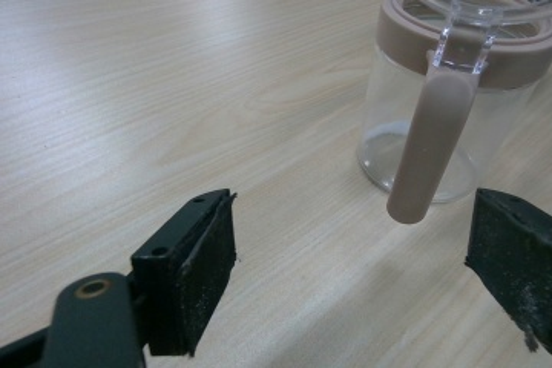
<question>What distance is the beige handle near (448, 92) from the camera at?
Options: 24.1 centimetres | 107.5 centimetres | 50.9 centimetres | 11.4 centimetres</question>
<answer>11.4 centimetres</answer>
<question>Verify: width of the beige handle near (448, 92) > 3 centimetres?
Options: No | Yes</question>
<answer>No</answer>
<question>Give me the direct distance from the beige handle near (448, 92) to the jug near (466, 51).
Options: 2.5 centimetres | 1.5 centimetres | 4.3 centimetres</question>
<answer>1.5 centimetres</answer>
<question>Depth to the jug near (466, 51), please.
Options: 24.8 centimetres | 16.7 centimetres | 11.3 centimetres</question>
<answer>11.3 centimetres</answer>
